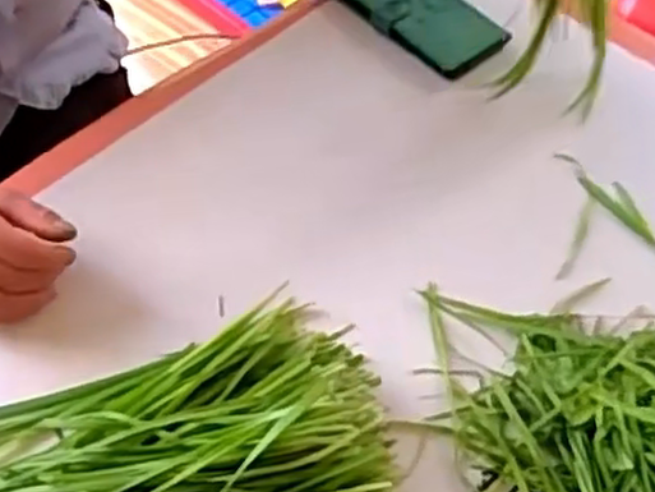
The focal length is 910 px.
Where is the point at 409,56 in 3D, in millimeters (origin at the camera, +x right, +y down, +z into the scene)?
(70, -161, 798)

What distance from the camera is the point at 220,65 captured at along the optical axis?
77.8 centimetres

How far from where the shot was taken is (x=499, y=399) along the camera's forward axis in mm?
602

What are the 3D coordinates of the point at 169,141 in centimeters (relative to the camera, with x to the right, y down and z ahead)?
(-12.2, -8.0, 70.3)

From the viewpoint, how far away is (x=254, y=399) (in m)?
0.506

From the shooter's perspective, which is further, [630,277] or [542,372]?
[630,277]

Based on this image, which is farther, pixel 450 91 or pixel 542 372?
pixel 450 91

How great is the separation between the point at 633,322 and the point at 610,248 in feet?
0.237

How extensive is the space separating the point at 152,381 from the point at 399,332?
0.592ft

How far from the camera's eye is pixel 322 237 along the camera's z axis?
0.671 m

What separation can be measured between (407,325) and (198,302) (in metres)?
0.146

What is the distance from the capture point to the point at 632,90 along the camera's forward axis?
2.615ft

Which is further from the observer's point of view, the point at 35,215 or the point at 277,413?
the point at 35,215

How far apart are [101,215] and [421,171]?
245 mm

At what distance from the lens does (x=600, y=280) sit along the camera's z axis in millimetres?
676

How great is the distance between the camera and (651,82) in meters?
0.804

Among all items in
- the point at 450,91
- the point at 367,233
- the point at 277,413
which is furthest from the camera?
the point at 450,91

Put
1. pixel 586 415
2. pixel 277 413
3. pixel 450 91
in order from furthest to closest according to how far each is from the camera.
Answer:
pixel 450 91 > pixel 586 415 > pixel 277 413

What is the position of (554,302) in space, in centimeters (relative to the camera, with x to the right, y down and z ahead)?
(16.2, 4.1, 65.6)

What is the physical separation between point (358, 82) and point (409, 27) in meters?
0.085

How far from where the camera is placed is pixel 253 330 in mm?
541

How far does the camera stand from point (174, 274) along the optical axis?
0.637 m

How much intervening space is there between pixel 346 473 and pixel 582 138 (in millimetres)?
396
